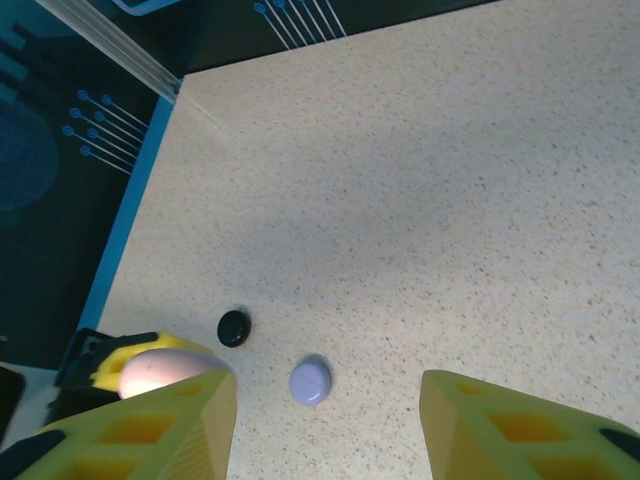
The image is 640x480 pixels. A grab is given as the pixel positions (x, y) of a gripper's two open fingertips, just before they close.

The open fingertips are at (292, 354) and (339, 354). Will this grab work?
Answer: No

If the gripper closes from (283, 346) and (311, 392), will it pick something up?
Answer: No

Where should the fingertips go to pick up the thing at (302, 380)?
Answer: [[311, 414], [314, 352]]

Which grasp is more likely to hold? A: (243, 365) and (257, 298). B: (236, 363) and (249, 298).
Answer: B

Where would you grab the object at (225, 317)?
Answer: [[230, 355], [243, 304]]

